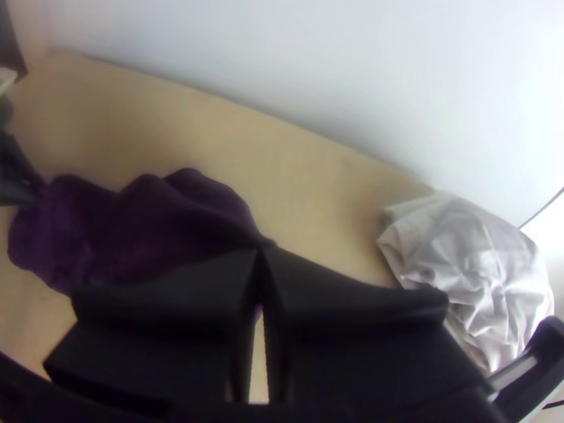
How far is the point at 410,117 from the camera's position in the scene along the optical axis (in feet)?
1.599

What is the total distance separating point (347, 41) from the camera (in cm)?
41.1

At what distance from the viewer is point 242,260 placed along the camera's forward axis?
7.7cm

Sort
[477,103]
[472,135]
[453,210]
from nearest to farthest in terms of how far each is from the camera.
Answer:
1. [453,210]
2. [477,103]
3. [472,135]

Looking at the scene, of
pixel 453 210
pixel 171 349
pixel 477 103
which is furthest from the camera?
pixel 477 103

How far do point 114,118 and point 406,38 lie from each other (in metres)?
0.554

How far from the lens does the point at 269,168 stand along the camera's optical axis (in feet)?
1.359

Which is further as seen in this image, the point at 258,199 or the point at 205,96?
the point at 205,96

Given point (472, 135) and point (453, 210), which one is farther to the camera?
point (472, 135)

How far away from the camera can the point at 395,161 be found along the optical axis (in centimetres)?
59.0

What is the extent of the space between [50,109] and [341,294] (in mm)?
655

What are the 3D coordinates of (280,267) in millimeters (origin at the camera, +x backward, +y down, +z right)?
(-70, 15, 0)

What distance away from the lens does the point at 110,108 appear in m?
0.418

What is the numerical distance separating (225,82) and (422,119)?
1.485 ft

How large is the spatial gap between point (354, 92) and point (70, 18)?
926 mm

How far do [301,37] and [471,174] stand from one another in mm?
494

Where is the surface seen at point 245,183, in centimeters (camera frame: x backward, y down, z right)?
(-39.1, -4.1, -5.3)

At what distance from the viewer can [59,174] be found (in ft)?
1.081

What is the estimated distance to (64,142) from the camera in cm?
36.0

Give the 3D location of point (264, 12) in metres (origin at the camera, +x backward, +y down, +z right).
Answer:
(-0.407, -0.375, -0.027)

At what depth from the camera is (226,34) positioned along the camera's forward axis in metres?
0.466

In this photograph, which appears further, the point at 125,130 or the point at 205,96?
the point at 205,96

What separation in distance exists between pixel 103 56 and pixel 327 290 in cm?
93.4
